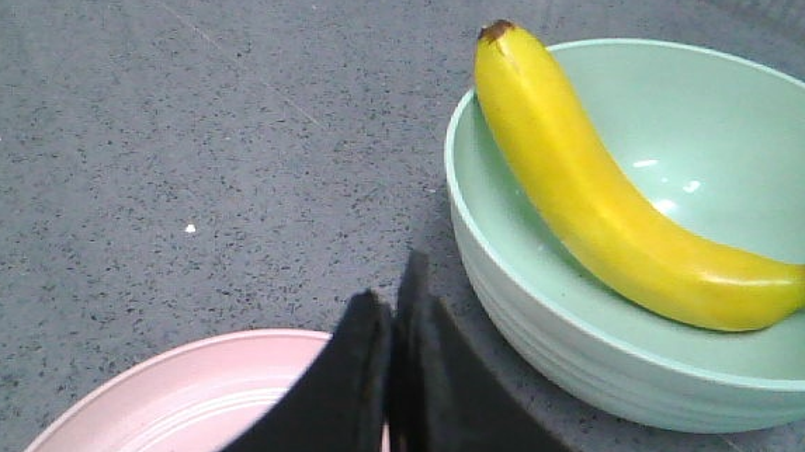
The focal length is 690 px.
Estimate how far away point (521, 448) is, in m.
0.069
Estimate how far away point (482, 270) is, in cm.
24.6
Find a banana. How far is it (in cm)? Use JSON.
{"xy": [697, 281], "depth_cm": 30.4}
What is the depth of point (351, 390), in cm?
8.0
